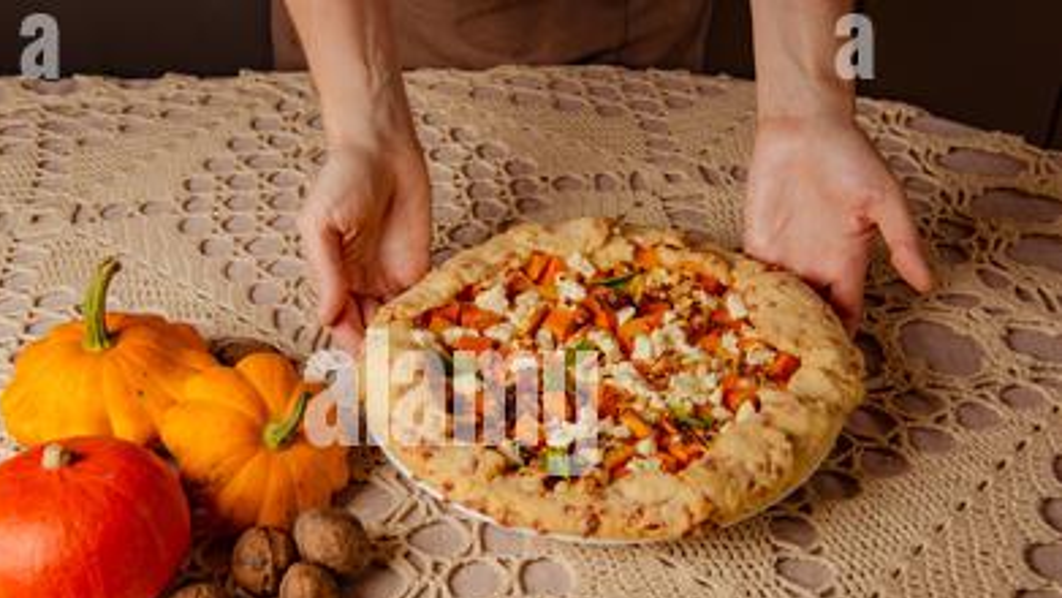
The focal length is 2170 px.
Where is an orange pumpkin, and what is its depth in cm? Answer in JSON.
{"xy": [71, 536], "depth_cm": 115.7}
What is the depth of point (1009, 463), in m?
1.294
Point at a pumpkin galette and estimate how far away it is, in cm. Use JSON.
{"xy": [658, 381], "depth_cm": 131.5}
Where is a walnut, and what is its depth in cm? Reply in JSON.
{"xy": [262, 561], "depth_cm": 119.6}
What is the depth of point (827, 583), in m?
1.214
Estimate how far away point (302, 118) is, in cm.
160.8
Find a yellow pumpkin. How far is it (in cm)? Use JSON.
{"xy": [101, 373], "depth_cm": 125.8}
